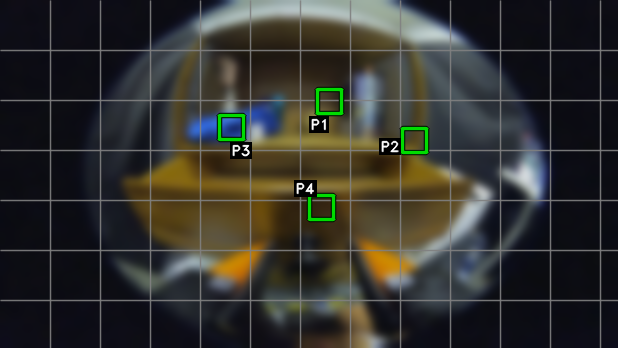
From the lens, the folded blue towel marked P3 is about 0.286 m away.
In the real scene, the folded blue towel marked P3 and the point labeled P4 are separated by 0.278 m, point to point.
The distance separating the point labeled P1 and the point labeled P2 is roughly 0.440 m.
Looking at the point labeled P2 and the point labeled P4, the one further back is the point labeled P2.
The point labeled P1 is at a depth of 0.633 m.
